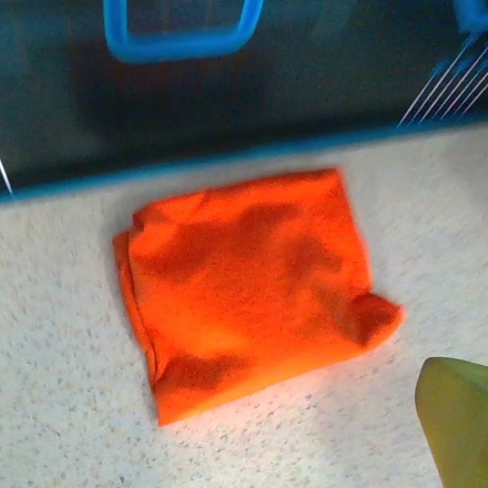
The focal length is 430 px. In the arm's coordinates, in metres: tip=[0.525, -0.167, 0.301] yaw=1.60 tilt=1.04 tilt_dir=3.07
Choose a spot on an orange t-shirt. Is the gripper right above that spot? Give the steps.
Orange t-shirt: at (256, 282)
Going straight down, the gripper lands at: (144, 458)
Gap right in the image ≈ 0.087 m
Gap up in the image ≈ 0.136 m
Image right, in the arm's axes = (cos(yaw), sin(yaw)) = (cos(1.60), sin(1.60)) = (-0.029, 1.000)
Image up, in the arm's axes = (-sin(yaw), cos(yaw)) = (-1.000, -0.029)
Move = gap right × image right + gap up × image up = 0.087 × (-0.029, 1.000) + 0.136 × (-1.000, -0.029) = (-0.139, 0.083) m
Goal = tip + move = (0.525, -0.167) + (-0.139, 0.083) = (0.386, -0.084) m
Distance to move = √((-0.139)² + 0.083²) = 0.162 m
Lined up (within 0.02 m)? 0.162 ≥ 0.02, so no
